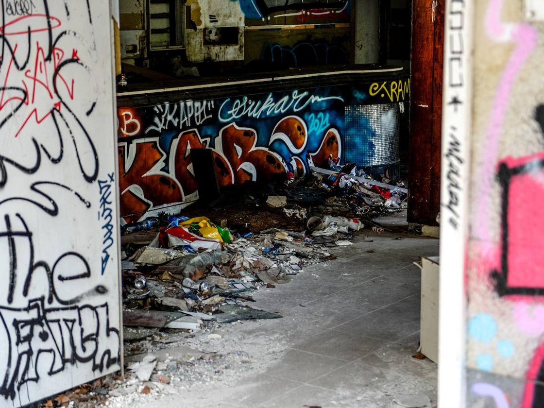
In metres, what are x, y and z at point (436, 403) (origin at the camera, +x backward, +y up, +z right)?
(-5.65, -1.51, 1.24)

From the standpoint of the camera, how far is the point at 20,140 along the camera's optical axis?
5.09 m

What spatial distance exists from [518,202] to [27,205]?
11.0ft

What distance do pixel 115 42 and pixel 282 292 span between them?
12.5 feet

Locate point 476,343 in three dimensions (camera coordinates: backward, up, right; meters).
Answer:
(-3.40, -0.63, 0.93)

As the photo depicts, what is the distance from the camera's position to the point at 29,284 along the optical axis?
5.25m

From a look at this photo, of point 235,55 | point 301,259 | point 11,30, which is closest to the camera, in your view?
point 11,30

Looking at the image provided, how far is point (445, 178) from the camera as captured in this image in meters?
3.39

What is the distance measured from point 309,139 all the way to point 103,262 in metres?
8.66

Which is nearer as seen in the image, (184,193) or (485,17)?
(485,17)

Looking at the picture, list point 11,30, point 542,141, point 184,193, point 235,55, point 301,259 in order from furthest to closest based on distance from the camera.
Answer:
1. point 235,55
2. point 184,193
3. point 301,259
4. point 11,30
5. point 542,141

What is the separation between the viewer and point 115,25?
19.0 feet

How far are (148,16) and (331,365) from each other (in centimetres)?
1324

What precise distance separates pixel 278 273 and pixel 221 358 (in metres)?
2.61

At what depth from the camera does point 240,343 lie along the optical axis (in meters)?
6.91

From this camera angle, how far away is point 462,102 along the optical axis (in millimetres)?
3290

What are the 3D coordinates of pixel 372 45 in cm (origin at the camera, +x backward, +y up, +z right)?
(-2062, 435, 276)

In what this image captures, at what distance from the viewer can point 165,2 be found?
18.2 meters

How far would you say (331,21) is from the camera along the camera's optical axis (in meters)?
21.5

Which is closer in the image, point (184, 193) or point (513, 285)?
point (513, 285)

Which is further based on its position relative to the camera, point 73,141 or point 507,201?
point 73,141

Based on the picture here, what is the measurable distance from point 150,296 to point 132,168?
3505 mm

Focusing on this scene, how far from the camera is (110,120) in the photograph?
222 inches
